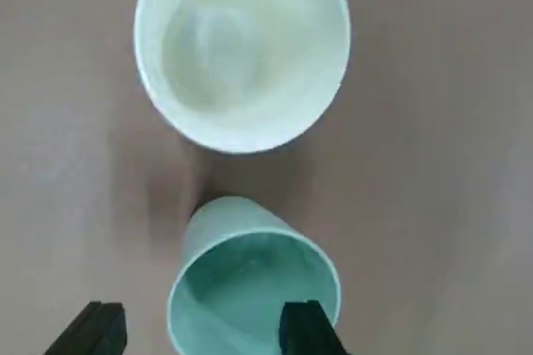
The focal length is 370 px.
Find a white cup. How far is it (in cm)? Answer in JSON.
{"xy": [243, 42], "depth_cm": 20.3}
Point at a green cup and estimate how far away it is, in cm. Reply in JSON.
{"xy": [249, 264], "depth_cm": 24.1}
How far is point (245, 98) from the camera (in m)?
0.209
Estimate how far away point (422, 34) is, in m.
0.223
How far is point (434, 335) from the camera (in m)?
0.288
